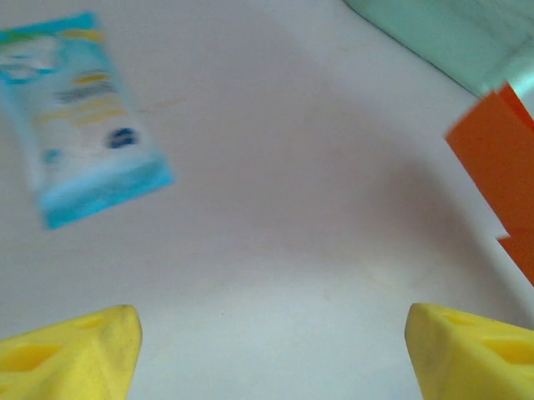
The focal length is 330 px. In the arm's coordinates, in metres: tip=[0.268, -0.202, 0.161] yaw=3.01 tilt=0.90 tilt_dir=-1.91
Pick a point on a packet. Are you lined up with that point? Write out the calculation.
Packet: pixel (83, 117)
Going straight down, the gripper lands at: (221, 336)
Offset right in the image ≈ -0.117 m
Offset up in the image ≈ 0.158 m
Image right, in the arm's axes = (cos(yaw), sin(yaw)) = (cos(3.01), sin(3.01)) = (-0.991, 0.131)
Image up, in the arm's axes = (-sin(yaw), cos(yaw)) = (-0.131, -0.991)
Move = offset right × image right + offset up × image up = -0.117 × (-0.991, 0.131) + 0.158 × (-0.131, -0.991) = (0.095, -0.172) m
Goal = tip + move = (0.268, -0.202) + (0.095, -0.172) = (0.363, -0.374) m
Length of the move = √(0.095² + (-0.172)²) = 0.196 m
Lined up (within 0.02 m)? 0.196 ≥ 0.02, so no
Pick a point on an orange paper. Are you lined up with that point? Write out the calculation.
Orange paper: pixel (500, 167)
Going straight down, the gripper lands at: (221, 336)
Offset right in the image ≈ 0.190 m
Offset up in the image ≈ 0.111 m
Image right, in the arm's axes = (cos(yaw), sin(yaw)) = (cos(3.01), sin(3.01)) = (-0.991, 0.131)
Image up, in the arm's axes = (-sin(yaw), cos(yaw)) = (-0.131, -0.991)
Move = offset right × image right + offset up × image up = 0.190 × (-0.991, 0.131) + 0.111 × (-0.131, -0.991) = (-0.203, -0.085) m
Goal = tip + move = (0.268, -0.202) + (-0.203, -0.085) = (0.065, -0.287) m
Length of the move = √((-0.203)² + (-0.085)²) = 0.220 m
Lined up (within 0.02 m)? 0.220 ≥ 0.02, so no
